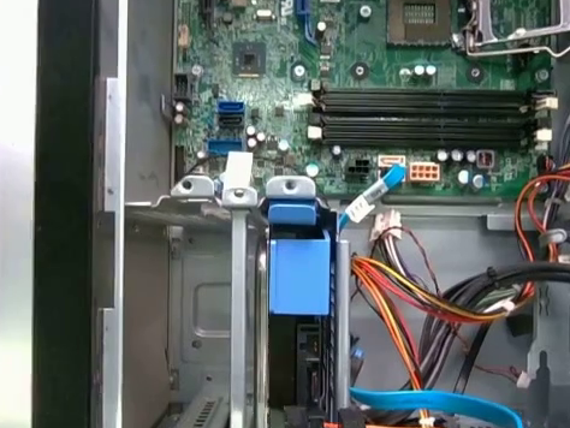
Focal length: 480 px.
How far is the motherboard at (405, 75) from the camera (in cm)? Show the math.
Physical size ≈ 24.1 cm
Edge pixels: (174, 75), (550, 75)
Size in pixels = 550 − 174 = 376 px
Distance = focal length × physical size ÷ size in pixels = 480 × 24.1 ÷ 376 = 30.8 cm
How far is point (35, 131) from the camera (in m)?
0.151
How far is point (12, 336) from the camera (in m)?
0.325
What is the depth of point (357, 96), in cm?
30.1
